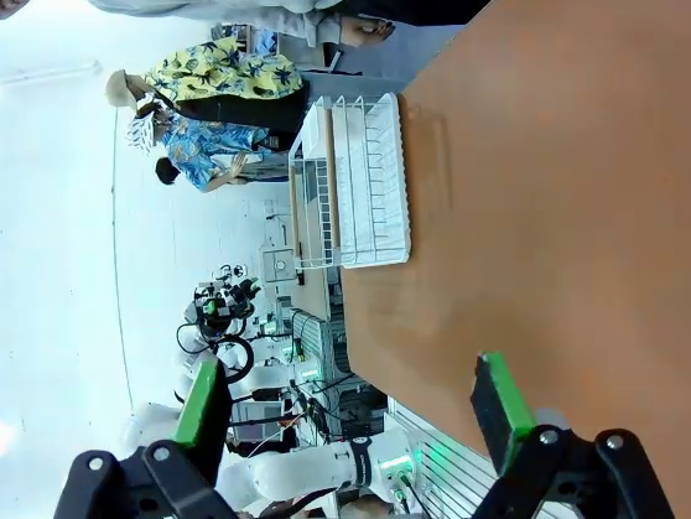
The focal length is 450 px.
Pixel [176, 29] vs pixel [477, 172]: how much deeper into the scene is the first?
How much farther pixel [176, 29] is than pixel [477, 172] from the camera: 2887 mm.
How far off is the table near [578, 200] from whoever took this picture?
The distance between the camera and the table near [578, 200] comes out to 402 mm.
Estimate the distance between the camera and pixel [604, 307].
Pixel [604, 307] sits 375 mm from the camera.
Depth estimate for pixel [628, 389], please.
Seen from the camera, pixel [628, 389] lies at a depth of 342 mm.
